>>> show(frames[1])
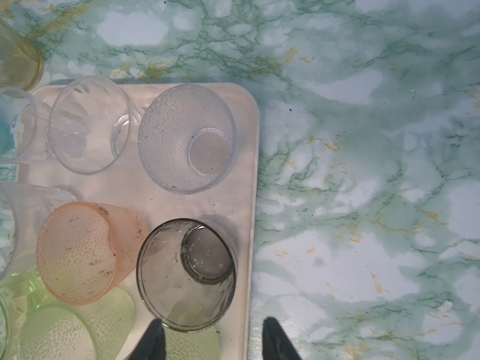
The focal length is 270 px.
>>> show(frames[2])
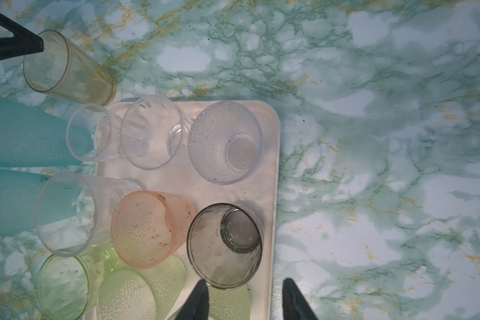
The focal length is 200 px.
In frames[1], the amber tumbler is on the left.
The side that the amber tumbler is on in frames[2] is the left.
